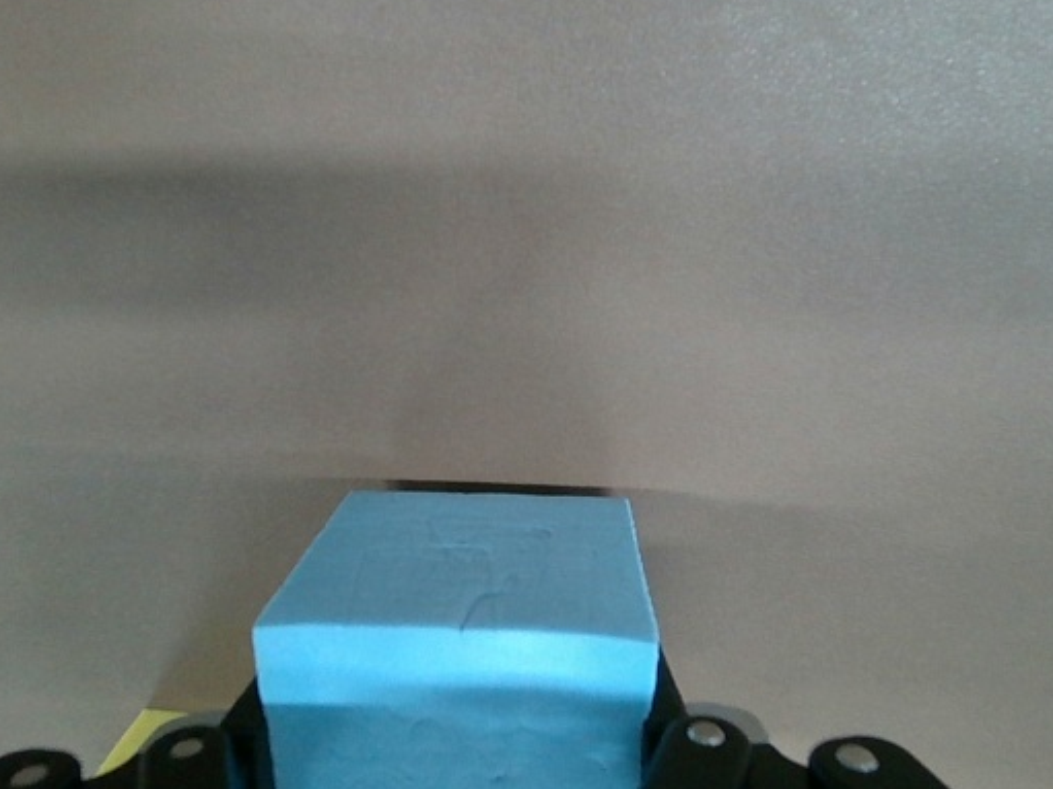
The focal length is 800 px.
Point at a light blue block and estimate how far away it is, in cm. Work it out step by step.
Pixel: (460, 643)
Opposite edges: (258, 675), (654, 675)
Span in the image = 654 − 258 = 396 px
Actual span ≈ 5.8 cm
Distance from the camera = focal length × actual span ÷ span in the image = 800 × 5.8 ÷ 396 = 11.7 cm
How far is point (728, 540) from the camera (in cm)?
18.2
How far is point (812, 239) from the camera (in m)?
0.16
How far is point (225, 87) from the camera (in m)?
0.16
